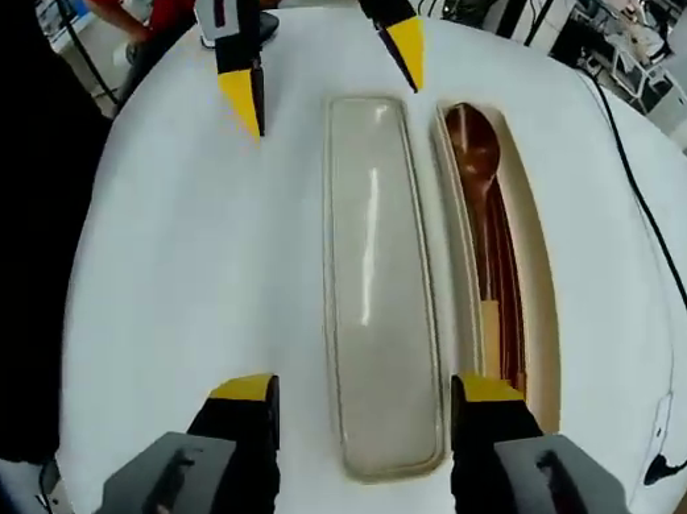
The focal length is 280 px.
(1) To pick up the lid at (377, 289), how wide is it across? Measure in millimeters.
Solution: roughly 53 millimeters
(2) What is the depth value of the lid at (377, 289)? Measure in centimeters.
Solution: roughly 14.0 centimeters
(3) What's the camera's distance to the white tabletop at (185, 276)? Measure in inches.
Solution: roughly 5.4 inches
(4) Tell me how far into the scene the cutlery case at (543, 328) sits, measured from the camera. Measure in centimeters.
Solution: roughly 12.3 centimeters
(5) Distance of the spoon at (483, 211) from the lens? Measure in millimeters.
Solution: roughly 147 millimeters
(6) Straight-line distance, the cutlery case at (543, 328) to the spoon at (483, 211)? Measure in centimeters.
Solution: roughly 7.5 centimeters
